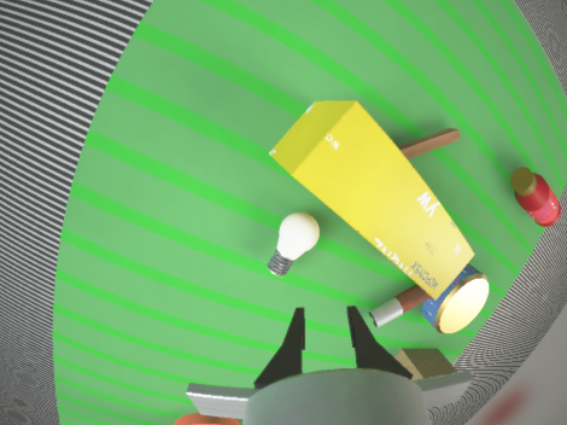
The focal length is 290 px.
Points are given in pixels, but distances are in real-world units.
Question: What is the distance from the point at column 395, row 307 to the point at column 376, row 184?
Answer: 167 millimeters.

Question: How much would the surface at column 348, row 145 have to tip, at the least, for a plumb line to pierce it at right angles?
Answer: 0 deg.

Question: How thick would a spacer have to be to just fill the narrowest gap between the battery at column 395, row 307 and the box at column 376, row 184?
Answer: 41 millimeters.

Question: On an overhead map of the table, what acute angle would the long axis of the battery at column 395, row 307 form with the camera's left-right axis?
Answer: 20 deg.

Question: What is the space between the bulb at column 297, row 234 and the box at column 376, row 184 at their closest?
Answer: 15 millimeters.

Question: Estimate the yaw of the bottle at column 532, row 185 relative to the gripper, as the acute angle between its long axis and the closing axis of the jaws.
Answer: 28 deg.

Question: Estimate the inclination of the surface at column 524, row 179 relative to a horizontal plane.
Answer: 90 deg.

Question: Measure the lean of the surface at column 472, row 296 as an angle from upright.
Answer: 90 deg.

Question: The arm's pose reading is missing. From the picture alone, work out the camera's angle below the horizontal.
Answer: 66 deg.

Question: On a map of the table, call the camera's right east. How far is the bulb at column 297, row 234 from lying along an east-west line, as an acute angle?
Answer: 59 deg.

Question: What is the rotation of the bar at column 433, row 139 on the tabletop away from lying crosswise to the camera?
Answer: 19 deg.

